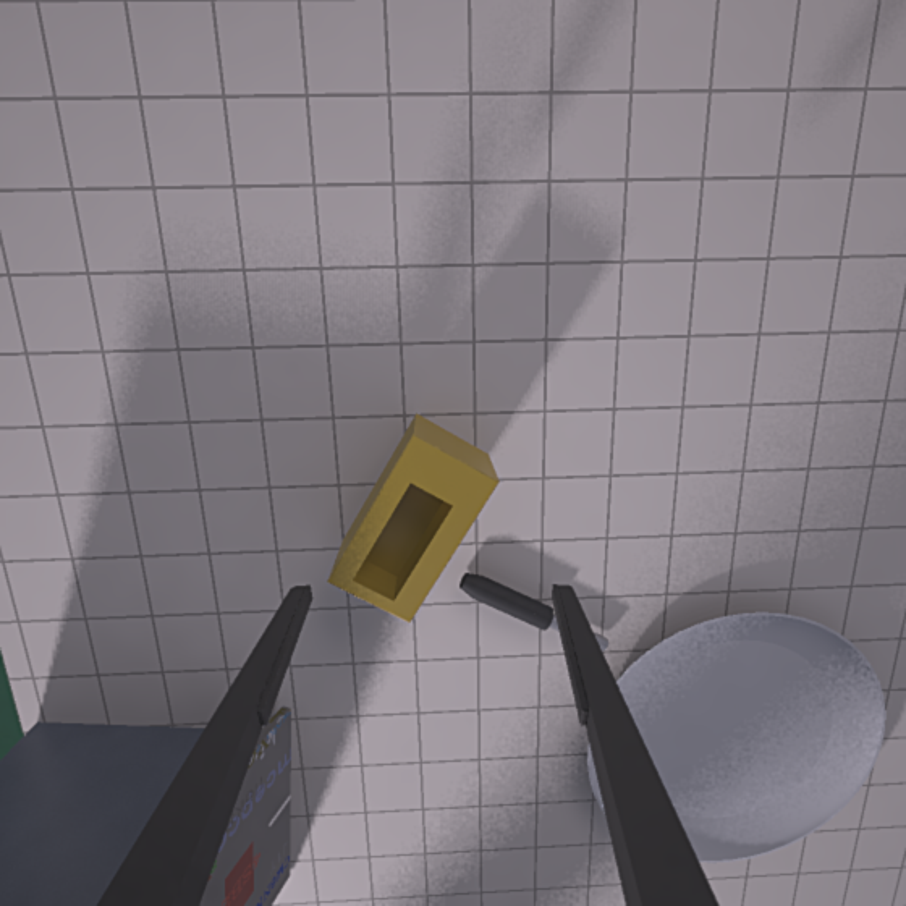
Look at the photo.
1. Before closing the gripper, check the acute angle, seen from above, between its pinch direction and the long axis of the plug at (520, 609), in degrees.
28
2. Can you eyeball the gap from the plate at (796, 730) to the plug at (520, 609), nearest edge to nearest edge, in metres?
0.012
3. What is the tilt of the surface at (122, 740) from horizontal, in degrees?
90
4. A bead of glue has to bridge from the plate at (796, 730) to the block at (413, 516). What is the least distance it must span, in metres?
0.101
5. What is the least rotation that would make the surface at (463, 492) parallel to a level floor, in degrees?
0
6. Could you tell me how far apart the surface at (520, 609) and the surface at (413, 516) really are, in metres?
0.063
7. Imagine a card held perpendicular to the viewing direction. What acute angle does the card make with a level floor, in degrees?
15
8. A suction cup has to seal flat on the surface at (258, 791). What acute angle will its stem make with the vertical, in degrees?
70
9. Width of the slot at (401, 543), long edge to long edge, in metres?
0.017
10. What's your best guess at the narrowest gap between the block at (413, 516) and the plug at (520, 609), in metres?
0.018
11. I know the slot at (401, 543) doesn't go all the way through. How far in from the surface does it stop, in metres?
0.019
